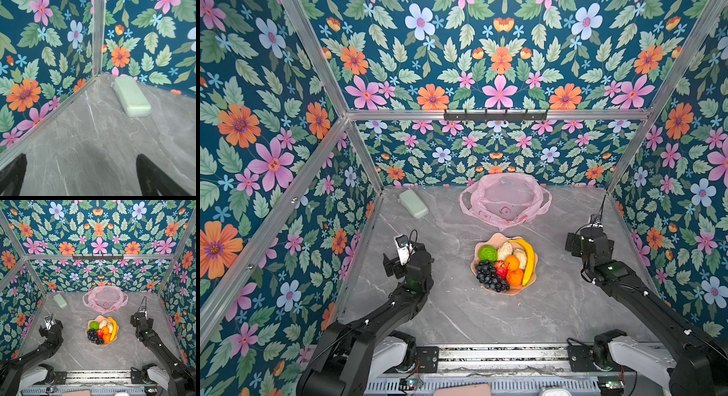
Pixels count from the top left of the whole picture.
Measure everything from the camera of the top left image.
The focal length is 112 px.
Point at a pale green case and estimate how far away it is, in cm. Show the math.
Position in the image: (131, 96)
Opposite edges: (120, 102), (141, 91)
Span in pixels = √((141 - 120)² + (102 - 91)²) = 24 px
Real span ≈ 7.7 cm
Distance from the camera = focal length · real span / span in pixels = 112 · 7.7 / 24 = 35.9 cm
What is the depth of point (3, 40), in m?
0.26
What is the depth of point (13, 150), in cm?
33.3
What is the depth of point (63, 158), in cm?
26.4
